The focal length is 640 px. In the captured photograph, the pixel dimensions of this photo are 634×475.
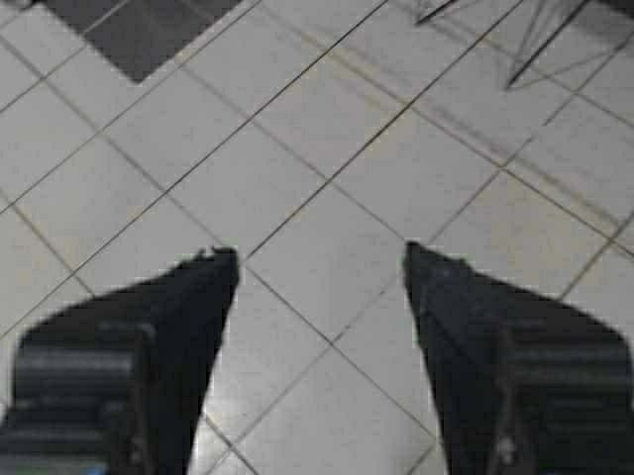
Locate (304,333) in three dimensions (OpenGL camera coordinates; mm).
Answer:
(-88, -240, -1373)

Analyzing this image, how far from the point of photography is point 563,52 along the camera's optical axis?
5.379 ft

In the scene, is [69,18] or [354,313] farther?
[69,18]

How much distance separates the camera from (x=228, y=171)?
5.148 ft

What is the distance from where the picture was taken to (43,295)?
147.7 cm

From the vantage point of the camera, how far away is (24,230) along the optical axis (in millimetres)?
1553

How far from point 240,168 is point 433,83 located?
53.4 centimetres

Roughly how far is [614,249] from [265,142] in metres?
0.853

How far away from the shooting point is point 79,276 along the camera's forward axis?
4.893 ft

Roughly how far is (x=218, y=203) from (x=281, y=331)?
36.2 cm

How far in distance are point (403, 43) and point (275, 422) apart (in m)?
1.015

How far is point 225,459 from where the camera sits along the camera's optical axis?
1.277 m

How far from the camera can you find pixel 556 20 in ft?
5.551

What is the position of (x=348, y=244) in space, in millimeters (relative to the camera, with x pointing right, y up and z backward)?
(5, -51, -1459)

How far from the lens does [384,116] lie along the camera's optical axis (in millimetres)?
1597

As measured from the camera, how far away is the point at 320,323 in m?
1.381

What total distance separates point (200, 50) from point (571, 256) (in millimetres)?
1099

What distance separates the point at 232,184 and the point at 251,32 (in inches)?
18.87

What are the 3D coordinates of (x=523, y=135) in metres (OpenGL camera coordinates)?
(0.428, 0.212, -1.537)
